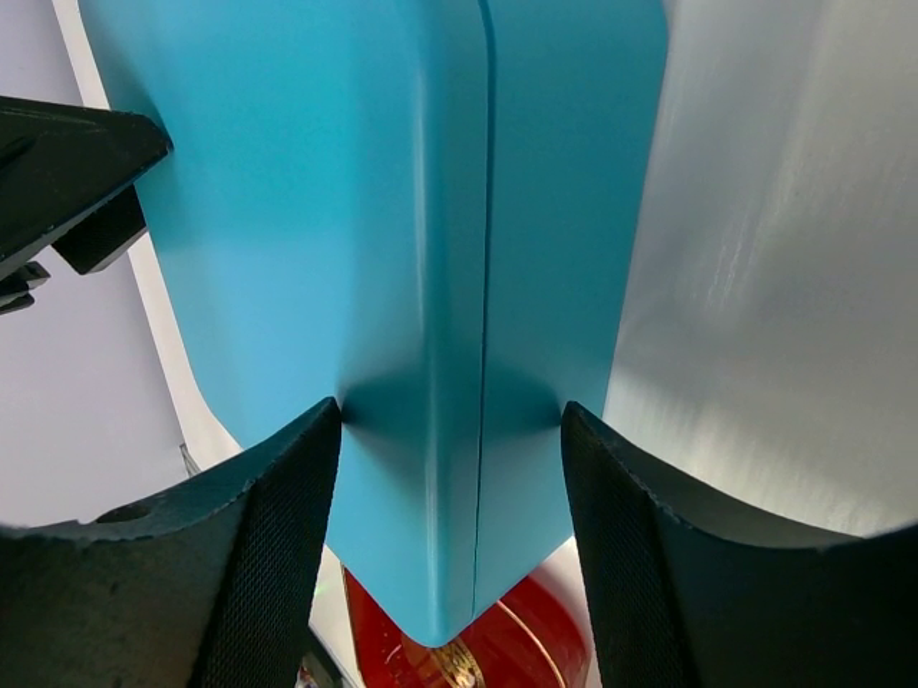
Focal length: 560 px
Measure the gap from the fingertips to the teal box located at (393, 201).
2.7 in.

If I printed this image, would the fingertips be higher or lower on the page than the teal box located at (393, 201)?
Lower.

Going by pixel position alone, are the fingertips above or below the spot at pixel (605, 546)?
Above.

